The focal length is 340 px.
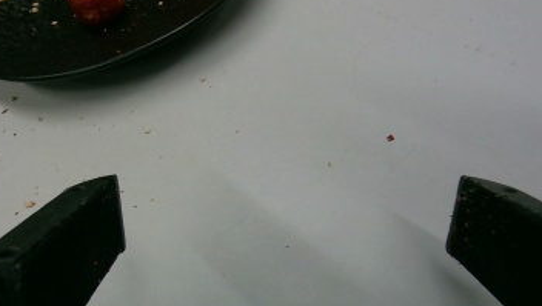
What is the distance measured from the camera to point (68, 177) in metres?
0.150

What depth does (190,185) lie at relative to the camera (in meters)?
0.138

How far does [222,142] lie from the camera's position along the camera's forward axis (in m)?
0.148

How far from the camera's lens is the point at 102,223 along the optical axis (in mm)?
74

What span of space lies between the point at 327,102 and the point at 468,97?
0.187 feet

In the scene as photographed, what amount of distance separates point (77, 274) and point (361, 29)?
0.165 meters

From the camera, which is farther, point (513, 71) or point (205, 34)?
point (205, 34)

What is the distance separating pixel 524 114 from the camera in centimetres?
13.3

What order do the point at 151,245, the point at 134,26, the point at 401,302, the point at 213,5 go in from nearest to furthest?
the point at 401,302, the point at 151,245, the point at 213,5, the point at 134,26

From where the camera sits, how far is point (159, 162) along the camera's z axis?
0.147m

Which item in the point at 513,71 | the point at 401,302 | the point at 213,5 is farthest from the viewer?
the point at 213,5

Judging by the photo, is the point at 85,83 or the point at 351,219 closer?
the point at 351,219

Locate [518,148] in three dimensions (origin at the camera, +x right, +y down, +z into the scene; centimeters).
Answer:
(8.9, -0.2, 12.5)

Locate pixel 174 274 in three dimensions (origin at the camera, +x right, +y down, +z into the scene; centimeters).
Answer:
(-3.4, 4.4, 11.7)

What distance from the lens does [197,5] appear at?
0.181 metres

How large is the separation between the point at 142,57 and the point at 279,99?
3.63 inches

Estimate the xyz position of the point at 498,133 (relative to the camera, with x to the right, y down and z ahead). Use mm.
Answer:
(85, -7, 130)

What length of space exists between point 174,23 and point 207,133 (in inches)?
2.53

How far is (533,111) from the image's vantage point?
133 millimetres

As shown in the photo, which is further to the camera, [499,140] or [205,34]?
[205,34]

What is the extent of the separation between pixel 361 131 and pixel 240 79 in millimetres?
66

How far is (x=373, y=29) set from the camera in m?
0.174

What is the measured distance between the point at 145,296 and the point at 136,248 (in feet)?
0.063
